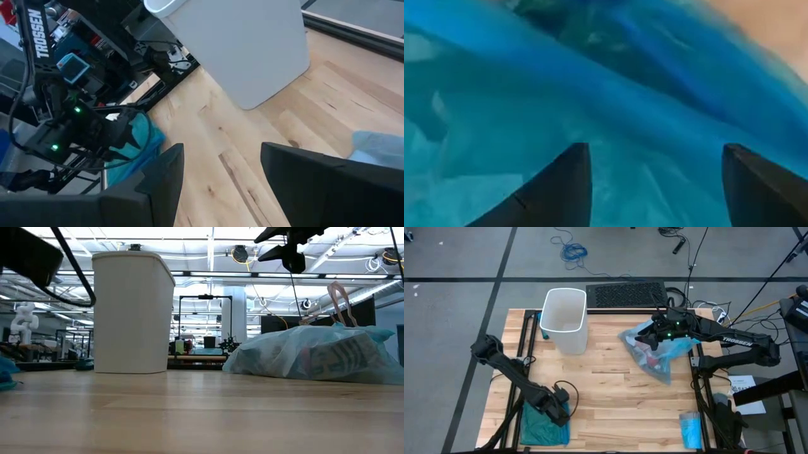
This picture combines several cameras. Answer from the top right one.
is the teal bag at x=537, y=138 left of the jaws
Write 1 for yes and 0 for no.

1

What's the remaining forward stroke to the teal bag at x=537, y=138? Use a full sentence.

The gripper's remaining advance to be level with the teal bag at x=537, y=138 is 32 millimetres.

